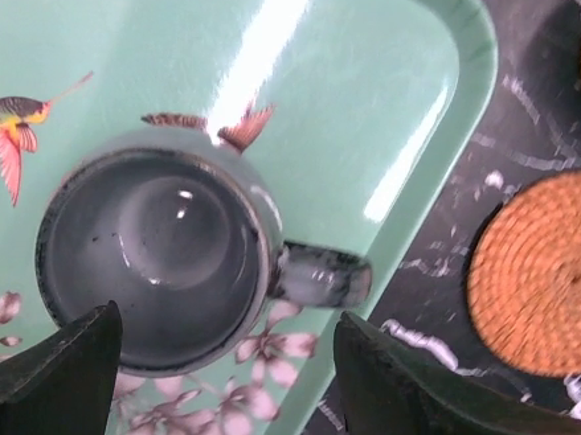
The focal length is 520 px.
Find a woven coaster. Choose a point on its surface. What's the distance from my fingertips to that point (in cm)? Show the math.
Where the fingertips would meet: pixel (224, 324), depth ≈ 14.9 cm
Woven coaster: pixel (565, 280), depth ≈ 26.5 cm
Ahead = object depth - fingertip depth = 26.5 - 14.9 = 11.6 cm
Right of the fingertips ≈ 17.4 cm
Down from the fingertips ≈ -0.7 cm
Distance = sqrt(ahead^2 + right^2 + down^2) = sqrt(11.6^2 + 17.4^2 + (-0.7)^2) = 20.9 cm
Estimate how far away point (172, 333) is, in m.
0.208
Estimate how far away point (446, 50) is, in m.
0.244
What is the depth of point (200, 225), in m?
0.251
